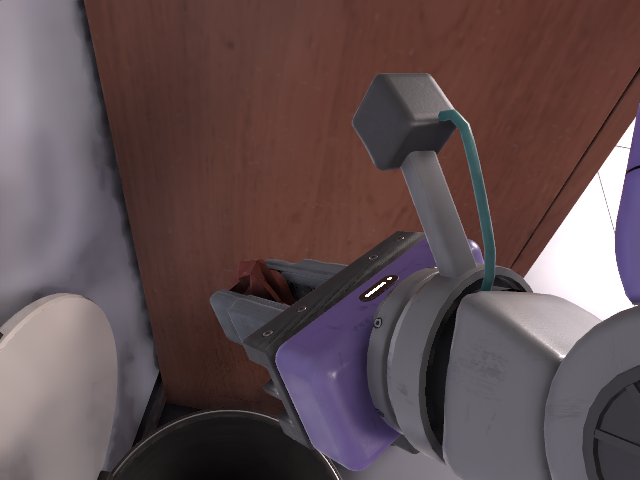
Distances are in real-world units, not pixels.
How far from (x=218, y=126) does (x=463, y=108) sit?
0.652 feet

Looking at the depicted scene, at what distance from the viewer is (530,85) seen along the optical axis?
0.396 metres

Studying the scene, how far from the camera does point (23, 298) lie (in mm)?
415

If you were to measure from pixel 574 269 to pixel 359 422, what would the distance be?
1.180 meters

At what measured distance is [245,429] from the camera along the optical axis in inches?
23.93

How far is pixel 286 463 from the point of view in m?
0.644

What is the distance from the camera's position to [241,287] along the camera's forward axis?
299 mm

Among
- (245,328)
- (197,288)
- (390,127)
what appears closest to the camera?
(390,127)

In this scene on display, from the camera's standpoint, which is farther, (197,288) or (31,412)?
(197,288)

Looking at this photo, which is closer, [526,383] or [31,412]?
[526,383]

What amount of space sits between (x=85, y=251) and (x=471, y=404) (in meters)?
0.441

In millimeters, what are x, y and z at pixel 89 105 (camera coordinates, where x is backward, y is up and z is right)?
(-463, 112, -192)

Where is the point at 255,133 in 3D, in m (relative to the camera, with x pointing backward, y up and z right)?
(-0.464, 0.089, -0.054)

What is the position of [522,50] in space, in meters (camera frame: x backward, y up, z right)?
(-0.377, 0.129, 0.138)

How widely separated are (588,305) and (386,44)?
98.3 cm

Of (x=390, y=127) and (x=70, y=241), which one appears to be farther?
(x=70, y=241)

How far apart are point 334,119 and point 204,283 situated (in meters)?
0.288

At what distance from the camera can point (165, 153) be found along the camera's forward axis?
0.496 meters

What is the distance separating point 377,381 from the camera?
187mm

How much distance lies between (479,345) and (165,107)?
0.373 m

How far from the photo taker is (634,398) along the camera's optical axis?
4.61 inches

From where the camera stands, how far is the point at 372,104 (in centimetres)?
17.9

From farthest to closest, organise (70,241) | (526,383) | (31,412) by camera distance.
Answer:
1. (70,241)
2. (31,412)
3. (526,383)
